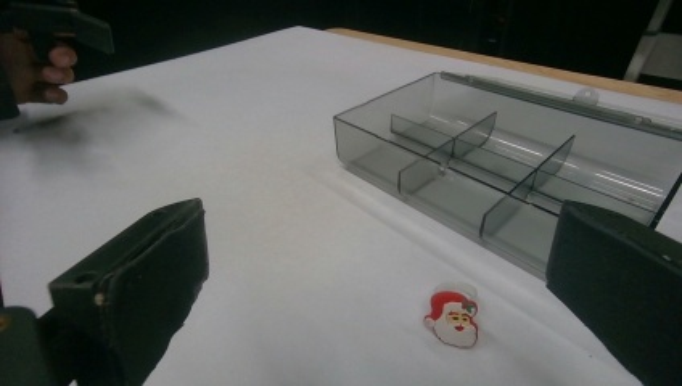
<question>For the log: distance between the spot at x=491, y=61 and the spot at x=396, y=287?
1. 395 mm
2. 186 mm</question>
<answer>1</answer>
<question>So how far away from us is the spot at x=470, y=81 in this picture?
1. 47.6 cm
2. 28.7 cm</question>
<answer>2</answer>
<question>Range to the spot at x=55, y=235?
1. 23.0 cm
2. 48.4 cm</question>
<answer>1</answer>
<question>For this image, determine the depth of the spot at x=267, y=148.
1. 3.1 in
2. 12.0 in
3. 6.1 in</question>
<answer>2</answer>
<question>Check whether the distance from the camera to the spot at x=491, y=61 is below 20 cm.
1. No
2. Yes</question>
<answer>1</answer>
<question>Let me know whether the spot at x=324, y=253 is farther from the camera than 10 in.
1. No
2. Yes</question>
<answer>1</answer>
